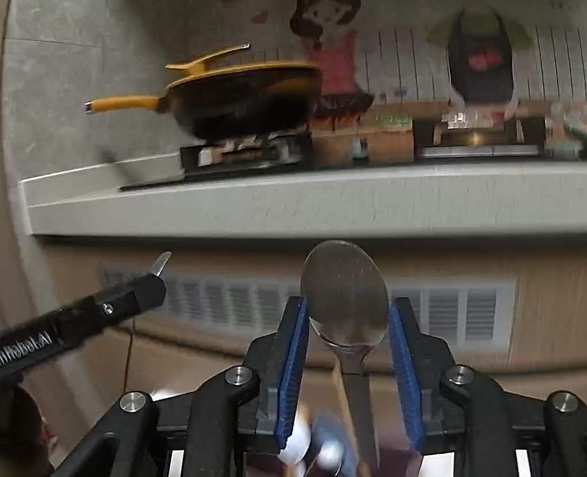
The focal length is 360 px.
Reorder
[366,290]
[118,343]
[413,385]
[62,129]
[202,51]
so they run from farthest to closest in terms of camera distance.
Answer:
[202,51], [62,129], [118,343], [366,290], [413,385]

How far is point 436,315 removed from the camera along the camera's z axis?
0.328m

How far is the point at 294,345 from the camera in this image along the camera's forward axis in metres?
0.097

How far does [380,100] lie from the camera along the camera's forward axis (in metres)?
0.815

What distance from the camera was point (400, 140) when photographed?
740mm

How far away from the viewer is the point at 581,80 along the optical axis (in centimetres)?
58.7

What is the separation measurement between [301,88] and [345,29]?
0.386 metres

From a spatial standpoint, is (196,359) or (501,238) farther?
(196,359)

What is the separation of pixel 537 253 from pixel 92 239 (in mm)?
608

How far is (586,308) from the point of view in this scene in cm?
26.2

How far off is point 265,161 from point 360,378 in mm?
549

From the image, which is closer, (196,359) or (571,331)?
(571,331)

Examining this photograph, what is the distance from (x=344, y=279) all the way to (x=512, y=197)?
0.197 m

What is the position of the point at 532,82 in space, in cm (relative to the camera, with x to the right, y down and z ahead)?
(56.0, -37.1, 64.7)

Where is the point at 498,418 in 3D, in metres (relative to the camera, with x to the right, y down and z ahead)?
(0.041, 0.039, 0.058)

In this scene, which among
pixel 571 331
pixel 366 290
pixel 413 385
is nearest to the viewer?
pixel 413 385

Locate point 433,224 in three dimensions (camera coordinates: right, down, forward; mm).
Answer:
(117, -11, 282)

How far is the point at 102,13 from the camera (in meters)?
0.655

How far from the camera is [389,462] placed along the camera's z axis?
0.271 m

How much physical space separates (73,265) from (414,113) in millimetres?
819

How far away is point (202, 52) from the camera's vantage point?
96.4 centimetres

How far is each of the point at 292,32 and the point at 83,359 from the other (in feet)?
3.158

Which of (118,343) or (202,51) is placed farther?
(202,51)
